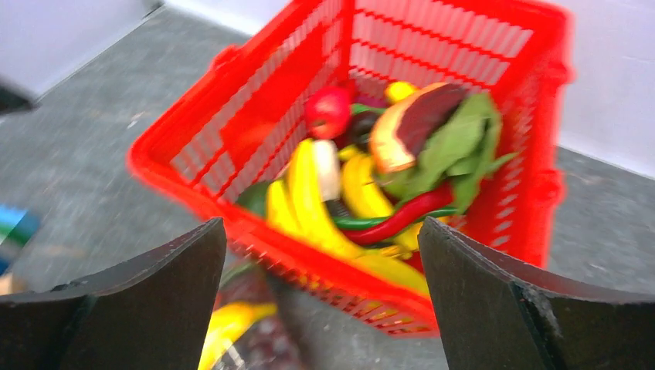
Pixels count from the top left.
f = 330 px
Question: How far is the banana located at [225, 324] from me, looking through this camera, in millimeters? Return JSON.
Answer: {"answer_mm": 314}

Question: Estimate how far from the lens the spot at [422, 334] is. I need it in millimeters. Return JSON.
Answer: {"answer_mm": 319}

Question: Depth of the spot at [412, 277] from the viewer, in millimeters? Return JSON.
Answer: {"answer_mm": 330}

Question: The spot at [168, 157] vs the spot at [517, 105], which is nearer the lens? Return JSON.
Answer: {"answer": "spot at [168, 157]"}

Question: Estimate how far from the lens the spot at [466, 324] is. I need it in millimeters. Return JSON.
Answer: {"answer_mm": 100}

